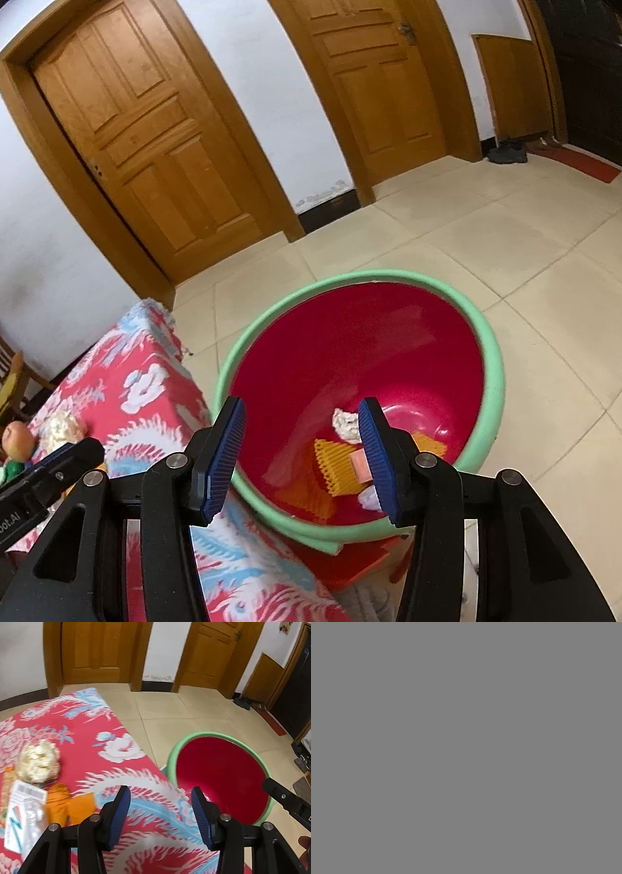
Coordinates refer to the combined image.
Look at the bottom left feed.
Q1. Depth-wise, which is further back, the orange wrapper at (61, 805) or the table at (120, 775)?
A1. table

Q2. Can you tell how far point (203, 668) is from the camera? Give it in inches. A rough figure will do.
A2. 66

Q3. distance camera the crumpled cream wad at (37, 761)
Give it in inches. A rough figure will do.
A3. 6

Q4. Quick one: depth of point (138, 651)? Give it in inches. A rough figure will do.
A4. 46

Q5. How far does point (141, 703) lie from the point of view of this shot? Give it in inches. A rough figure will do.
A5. 54

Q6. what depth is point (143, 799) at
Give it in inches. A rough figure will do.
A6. 7

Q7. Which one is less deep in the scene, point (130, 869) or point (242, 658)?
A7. point (130, 869)

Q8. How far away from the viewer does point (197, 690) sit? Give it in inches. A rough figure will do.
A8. 71

